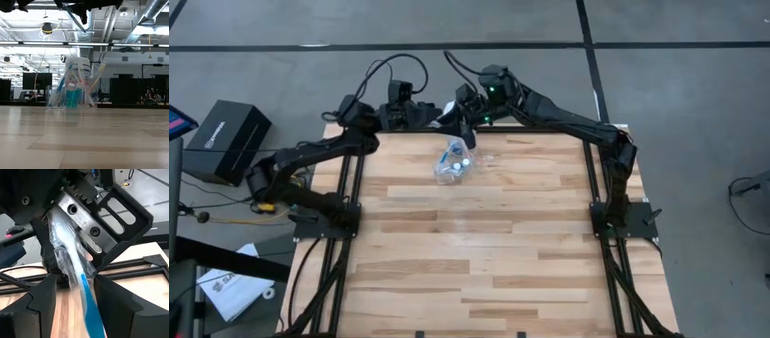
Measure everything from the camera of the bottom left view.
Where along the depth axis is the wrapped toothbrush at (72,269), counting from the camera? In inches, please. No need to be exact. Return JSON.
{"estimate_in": 4}
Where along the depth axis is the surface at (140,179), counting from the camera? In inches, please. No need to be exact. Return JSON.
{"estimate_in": 156}
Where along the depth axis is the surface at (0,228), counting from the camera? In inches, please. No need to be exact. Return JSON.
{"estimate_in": 41}
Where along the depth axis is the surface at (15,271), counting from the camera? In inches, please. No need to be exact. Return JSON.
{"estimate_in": 28}
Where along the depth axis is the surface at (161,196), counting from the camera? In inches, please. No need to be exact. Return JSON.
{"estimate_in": 117}
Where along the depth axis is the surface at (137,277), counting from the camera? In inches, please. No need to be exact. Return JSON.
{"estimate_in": 22}
